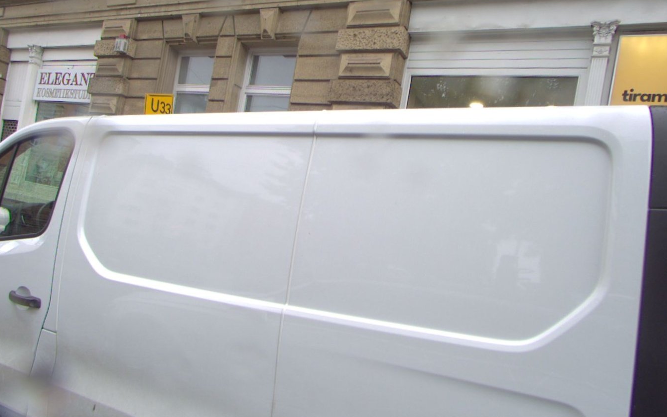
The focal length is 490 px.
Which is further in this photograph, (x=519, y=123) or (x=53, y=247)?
(x=53, y=247)

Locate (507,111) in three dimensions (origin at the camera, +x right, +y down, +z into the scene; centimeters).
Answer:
(45, -24, 128)

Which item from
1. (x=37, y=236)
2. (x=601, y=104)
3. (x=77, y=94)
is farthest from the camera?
(x=77, y=94)

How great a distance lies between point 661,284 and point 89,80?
10390 millimetres

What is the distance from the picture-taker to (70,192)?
2.28 metres

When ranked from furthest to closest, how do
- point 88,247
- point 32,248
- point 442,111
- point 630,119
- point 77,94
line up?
1. point 77,94
2. point 32,248
3. point 88,247
4. point 442,111
5. point 630,119

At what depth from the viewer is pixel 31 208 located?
2559mm

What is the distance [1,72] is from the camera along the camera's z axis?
1118cm

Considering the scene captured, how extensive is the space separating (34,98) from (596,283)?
12014 millimetres

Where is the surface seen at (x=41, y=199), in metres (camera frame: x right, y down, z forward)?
(-1.36, -0.04, 2.27)

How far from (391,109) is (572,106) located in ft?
1.60

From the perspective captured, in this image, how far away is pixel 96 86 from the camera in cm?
925

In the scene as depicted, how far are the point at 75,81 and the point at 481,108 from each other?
10.6 meters

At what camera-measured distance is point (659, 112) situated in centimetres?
125

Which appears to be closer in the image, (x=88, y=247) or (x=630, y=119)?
(x=630, y=119)

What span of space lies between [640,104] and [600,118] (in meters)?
0.13

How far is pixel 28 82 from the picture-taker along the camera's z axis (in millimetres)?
10597

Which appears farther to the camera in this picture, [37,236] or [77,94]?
[77,94]

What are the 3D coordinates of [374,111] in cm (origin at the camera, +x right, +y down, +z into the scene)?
(12, -27, 146)

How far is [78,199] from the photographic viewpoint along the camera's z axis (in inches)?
88.5

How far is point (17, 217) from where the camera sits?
8.02ft

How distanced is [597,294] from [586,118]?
476 millimetres

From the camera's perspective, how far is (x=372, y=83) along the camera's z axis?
5.40 feet
